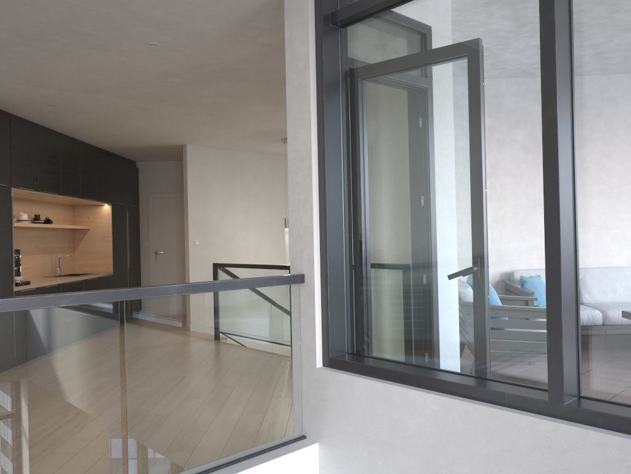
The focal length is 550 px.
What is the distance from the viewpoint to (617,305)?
2001 mm

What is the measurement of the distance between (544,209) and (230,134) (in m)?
5.71

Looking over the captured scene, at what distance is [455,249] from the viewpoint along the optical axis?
2.49m

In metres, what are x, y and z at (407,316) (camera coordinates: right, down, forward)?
(0.45, 0.39, 2.70)

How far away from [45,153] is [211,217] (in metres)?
2.48

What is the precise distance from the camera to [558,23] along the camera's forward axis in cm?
204

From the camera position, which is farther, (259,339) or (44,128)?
(44,128)

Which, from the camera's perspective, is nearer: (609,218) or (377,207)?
(609,218)

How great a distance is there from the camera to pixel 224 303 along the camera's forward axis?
8.72 ft

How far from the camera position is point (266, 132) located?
7190 millimetres

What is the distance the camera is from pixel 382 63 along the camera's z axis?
278 cm

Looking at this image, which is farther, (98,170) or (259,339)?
(98,170)

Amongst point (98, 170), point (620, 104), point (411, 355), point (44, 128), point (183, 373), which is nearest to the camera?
point (620, 104)

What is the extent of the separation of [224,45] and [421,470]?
3.07m

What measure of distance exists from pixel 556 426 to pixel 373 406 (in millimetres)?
892

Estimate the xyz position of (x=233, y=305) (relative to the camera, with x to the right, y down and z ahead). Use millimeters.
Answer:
(-405, 338, 2691)

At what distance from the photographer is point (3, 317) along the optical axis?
78.7 inches

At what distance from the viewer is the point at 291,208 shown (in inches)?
120

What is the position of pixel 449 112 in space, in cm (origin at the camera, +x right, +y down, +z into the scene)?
(61, -57, 251)

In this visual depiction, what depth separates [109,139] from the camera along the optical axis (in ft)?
24.3

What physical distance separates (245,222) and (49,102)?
373 centimetres

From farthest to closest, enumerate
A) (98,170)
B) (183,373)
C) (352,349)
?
(98,170) > (352,349) > (183,373)

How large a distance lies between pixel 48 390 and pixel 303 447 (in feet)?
4.38
